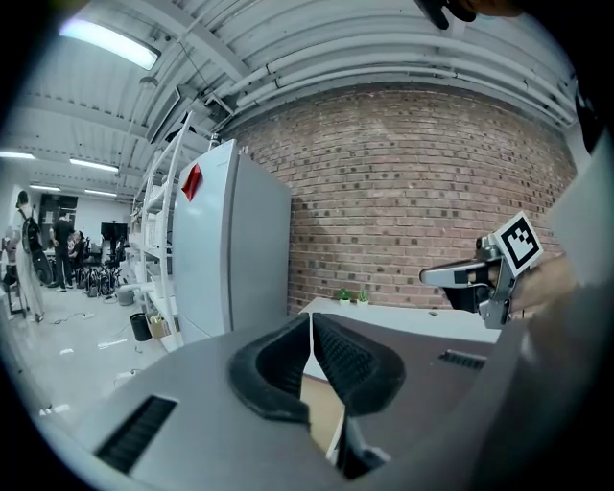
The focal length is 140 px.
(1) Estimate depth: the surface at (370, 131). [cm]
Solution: 80.9 centimetres
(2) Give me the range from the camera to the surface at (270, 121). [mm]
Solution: 1143 millimetres
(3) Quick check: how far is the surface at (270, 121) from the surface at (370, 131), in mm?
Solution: 974 millimetres
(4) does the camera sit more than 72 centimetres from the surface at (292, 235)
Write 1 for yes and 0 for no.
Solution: 1
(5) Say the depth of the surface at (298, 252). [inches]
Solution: 40.0 inches
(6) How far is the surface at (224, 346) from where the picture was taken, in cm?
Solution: 5.8 centimetres
